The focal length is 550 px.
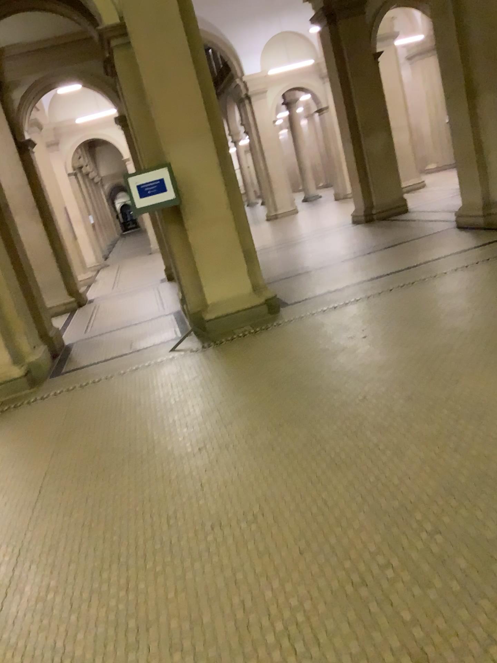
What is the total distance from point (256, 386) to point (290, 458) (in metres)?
1.20

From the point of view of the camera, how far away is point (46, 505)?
121 inches

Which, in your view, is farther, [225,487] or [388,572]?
[225,487]

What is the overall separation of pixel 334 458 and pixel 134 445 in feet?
4.68

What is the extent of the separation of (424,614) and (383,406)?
1.54 m

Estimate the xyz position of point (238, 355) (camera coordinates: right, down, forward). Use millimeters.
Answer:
(-81, 273, 4918)

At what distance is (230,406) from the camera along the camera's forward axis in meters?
3.81

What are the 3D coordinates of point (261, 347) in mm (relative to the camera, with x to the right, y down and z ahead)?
(128, 205, 4949)

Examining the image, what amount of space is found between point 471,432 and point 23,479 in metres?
2.68

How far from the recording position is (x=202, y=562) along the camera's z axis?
2.26 metres

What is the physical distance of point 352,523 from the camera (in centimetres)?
226

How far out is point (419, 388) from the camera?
330 centimetres

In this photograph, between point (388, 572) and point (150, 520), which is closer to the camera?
point (388, 572)

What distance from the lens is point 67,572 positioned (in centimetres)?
243

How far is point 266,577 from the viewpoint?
2.08 m

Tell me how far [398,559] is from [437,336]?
2.35 m

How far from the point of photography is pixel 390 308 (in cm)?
499

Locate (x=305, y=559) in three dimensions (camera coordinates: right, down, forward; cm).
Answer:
(22, 91, 212)

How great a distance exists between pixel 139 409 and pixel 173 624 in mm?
2358

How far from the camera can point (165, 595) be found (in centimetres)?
212
